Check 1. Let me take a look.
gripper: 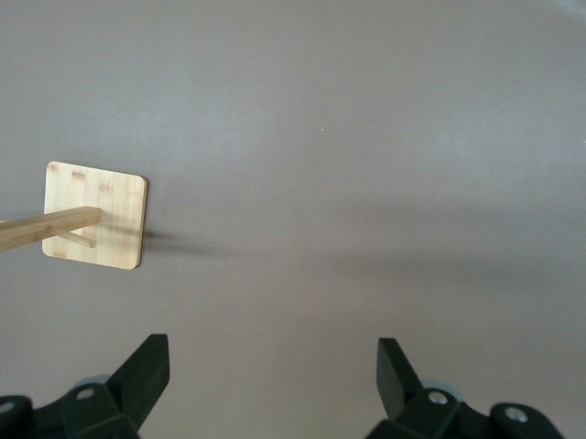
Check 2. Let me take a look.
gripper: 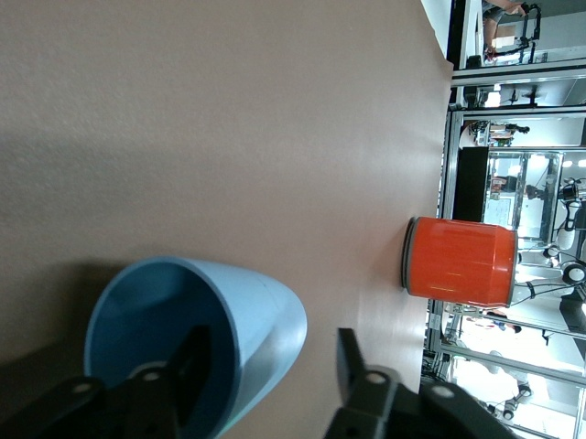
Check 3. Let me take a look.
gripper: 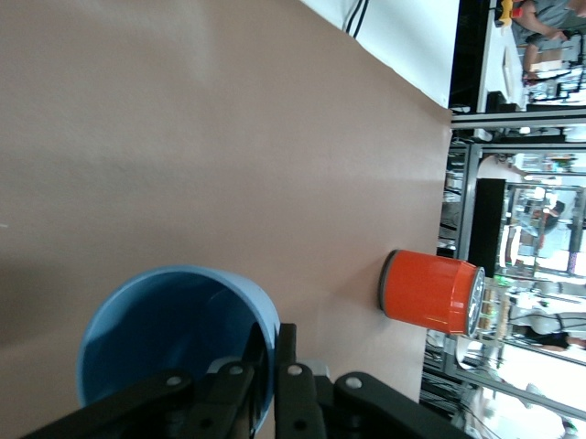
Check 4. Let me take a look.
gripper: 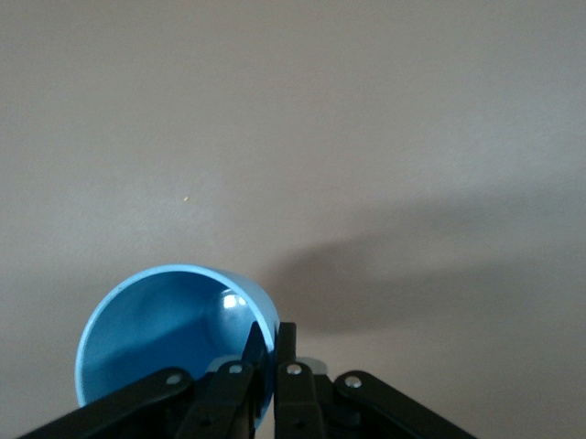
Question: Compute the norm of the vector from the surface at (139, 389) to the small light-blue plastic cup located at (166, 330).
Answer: Best guess: 9.3 centimetres.

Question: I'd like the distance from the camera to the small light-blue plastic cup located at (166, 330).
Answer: Maybe 19.7 centimetres.

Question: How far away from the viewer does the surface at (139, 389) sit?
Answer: Close to 10.8 centimetres.

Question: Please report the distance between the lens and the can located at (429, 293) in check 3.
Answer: About 79.5 centimetres from the camera.

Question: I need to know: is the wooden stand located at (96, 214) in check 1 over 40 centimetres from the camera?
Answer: yes

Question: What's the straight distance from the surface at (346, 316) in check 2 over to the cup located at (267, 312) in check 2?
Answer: 32.6 centimetres

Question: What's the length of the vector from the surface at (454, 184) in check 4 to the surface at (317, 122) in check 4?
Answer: Around 12.9 centimetres.

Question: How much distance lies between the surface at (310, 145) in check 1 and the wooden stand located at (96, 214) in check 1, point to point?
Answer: 36.7 centimetres or so.

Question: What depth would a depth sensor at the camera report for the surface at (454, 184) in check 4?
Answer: 30.3 centimetres or so.

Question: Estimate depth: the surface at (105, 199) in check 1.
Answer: Around 58.3 centimetres.

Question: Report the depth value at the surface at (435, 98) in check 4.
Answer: Somewhere near 30.2 centimetres.

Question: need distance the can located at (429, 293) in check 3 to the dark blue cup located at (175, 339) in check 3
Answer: About 70.7 centimetres, straight-line.

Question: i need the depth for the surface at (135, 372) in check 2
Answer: 16.0 centimetres.

